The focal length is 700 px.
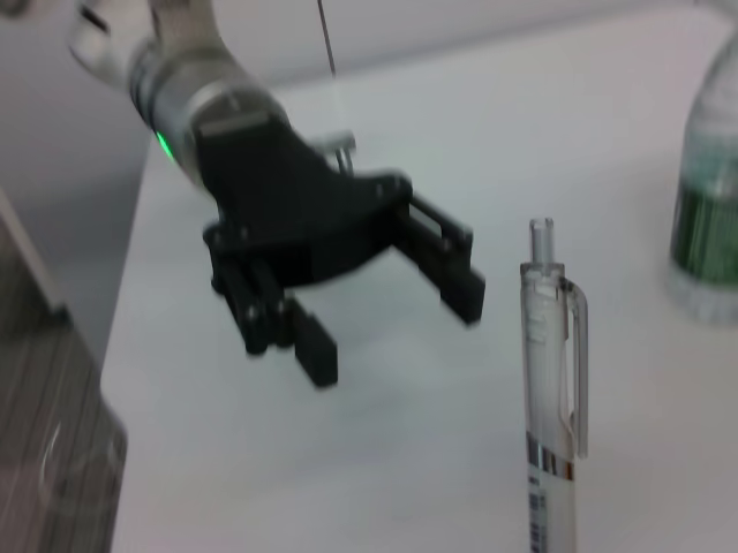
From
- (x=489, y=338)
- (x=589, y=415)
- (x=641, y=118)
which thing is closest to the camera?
(x=589, y=415)

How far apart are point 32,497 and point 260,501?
4.071ft

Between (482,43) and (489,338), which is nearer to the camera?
(489,338)

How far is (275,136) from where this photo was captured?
1.043 ft

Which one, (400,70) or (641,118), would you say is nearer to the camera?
(641,118)

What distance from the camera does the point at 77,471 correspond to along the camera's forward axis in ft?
4.624

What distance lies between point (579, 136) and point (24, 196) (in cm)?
60.9

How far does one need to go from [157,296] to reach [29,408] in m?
1.273

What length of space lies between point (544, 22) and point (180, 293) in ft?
1.661

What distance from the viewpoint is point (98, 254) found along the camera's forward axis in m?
0.861

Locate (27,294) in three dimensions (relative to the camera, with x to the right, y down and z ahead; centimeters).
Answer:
(-94.9, 4.4, 191.2)

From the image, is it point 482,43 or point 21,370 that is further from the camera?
point 21,370

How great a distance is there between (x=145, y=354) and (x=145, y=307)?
5.0cm

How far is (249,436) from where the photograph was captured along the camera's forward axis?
380 mm

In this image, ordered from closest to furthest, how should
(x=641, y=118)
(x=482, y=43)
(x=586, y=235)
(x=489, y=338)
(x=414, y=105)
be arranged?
(x=489, y=338) < (x=586, y=235) < (x=641, y=118) < (x=414, y=105) < (x=482, y=43)

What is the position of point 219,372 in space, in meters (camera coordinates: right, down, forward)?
(-0.095, 0.057, 0.422)

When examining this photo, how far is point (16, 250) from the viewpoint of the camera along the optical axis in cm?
210.4

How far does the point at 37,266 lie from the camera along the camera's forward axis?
1718 millimetres

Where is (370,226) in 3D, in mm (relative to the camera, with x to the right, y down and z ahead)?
(-3, -21, 285)

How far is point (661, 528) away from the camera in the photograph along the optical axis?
306mm

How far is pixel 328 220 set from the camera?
0.274m

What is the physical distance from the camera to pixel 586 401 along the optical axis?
1.183 feet

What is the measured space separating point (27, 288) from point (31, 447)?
0.612 meters
